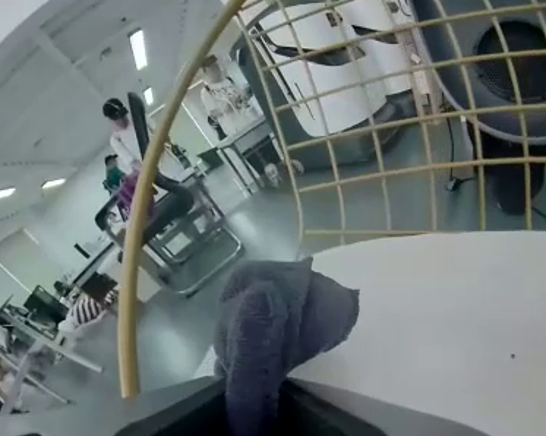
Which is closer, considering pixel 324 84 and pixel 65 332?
pixel 324 84

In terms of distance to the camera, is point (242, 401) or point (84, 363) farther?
point (84, 363)

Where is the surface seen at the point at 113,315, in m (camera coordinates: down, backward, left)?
(0.834, -1.610, 1.478)

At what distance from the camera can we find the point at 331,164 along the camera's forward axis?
4.832 ft

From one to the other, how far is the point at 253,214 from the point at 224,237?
0.273 metres

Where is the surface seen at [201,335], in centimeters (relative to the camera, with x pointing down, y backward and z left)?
(51.5, -85.7, 32.0)

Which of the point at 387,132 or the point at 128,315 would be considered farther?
the point at 387,132

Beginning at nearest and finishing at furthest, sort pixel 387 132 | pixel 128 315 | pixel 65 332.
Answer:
pixel 128 315 < pixel 387 132 < pixel 65 332

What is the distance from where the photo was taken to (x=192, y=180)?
1821 mm

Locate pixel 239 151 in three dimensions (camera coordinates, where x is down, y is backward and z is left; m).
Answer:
(-0.611, -2.035, 0.298)

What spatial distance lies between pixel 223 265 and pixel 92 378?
4.167 feet

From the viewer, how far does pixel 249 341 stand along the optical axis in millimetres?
75

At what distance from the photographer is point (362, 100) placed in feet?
4.062

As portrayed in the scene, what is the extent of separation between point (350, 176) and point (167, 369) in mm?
1397

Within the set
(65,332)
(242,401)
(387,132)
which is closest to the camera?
(242,401)

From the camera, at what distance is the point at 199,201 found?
76.10 inches

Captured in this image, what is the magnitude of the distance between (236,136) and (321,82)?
101.1 cm

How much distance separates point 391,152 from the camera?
4.324 ft

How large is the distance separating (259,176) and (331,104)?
114.9cm

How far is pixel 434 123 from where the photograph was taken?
137.1 centimetres

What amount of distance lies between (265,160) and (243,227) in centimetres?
94.8

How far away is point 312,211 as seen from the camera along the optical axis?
4.147 ft

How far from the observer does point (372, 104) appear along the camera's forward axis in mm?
1288
